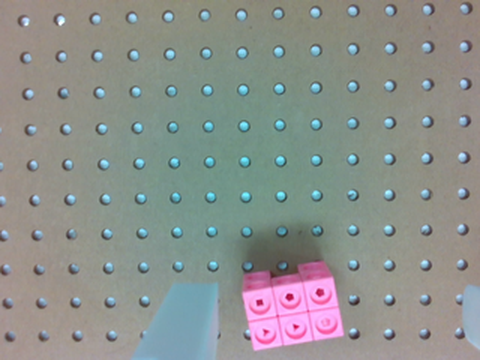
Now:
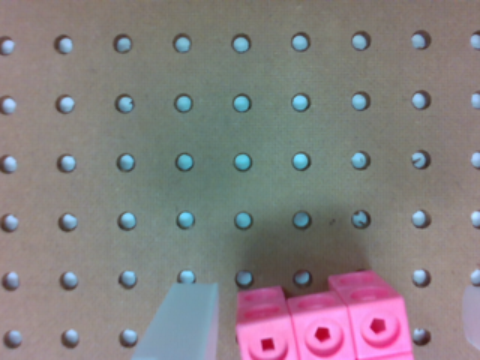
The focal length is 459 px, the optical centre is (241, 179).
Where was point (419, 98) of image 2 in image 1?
[352, 157]
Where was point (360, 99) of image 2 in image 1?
[316, 158]
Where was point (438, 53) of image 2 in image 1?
[363, 131]
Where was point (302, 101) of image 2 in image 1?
[281, 159]
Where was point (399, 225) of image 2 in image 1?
[340, 234]
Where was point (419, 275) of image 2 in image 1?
[352, 263]
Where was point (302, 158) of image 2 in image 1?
[281, 193]
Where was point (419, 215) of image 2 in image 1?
[352, 227]
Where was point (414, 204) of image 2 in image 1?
[349, 222]
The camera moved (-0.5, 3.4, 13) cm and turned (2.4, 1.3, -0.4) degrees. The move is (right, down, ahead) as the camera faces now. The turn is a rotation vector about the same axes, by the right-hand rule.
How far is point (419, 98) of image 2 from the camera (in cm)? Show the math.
Same point in image 1: (352, 157)
Lens distortion: small
With the camera's turn undone = (352, 157) rotated by (-2.4, -1.3, 0.4) degrees = (341, 177)
Parallax in y = 177 - 98 = 79 px
Pixels from centre = 177 - 179 = -2 px
Depth = (focal length * move down - pixels from centre * move ahead) / parallax = (459 * 3.4 - (-2) * 13) / 79 = (1560.6 - (-26)) / 79 = 1586.6 / 79 = 20.1 cm
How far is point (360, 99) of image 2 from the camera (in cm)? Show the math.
Same point in image 1: (316, 158)
Lens distortion: small
With the camera's turn undone = (316, 158) rotated by (-2.4, -1.3, 0.4) degrees = (305, 178)
Parallax in y = 178 - 99 = 79 px
Pixels from centre = 178 - 179 = -1 px
Depth = (focal length * move down - pixels from centre * move ahead) / parallax = (459 * 3.4 - (-1) * 13) / 79 = (1560.6 - (-13)) / 79 = 1573.6 / 79 = 19.9 cm
